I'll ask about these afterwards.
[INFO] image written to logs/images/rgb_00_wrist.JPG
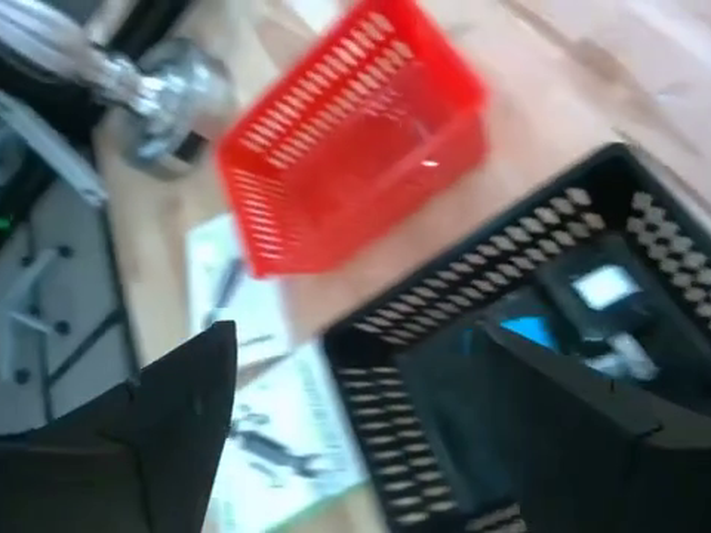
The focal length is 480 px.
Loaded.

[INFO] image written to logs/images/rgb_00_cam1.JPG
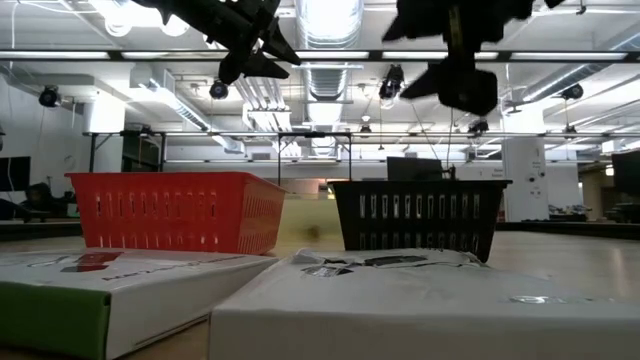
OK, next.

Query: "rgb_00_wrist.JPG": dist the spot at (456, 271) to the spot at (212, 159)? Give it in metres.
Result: around 0.27 meters
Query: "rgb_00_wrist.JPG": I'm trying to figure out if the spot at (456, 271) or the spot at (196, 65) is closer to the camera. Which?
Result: the spot at (456, 271)
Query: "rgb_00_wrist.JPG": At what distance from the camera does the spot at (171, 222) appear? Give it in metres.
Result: around 0.42 meters
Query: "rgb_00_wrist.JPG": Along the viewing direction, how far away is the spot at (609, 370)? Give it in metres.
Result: around 0.21 meters
